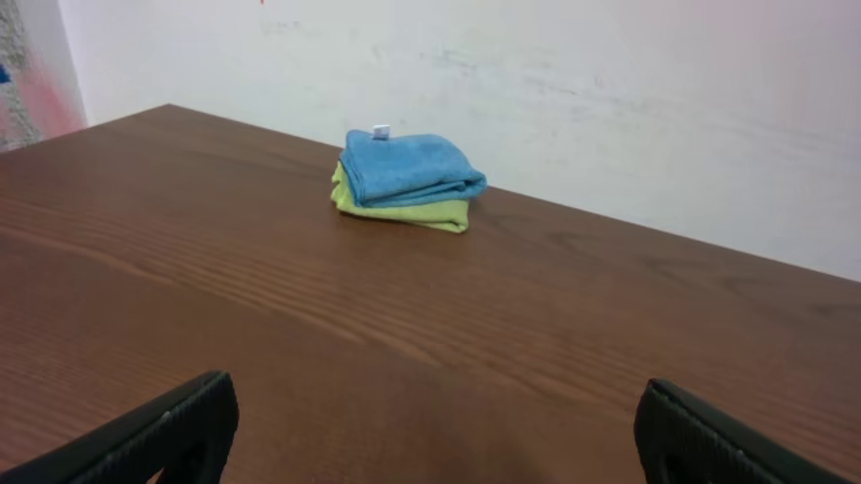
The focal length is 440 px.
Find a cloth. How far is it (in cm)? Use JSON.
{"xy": [408, 170], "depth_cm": 48.8}
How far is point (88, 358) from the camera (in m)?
0.281
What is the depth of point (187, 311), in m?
0.331
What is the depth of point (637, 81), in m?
0.557
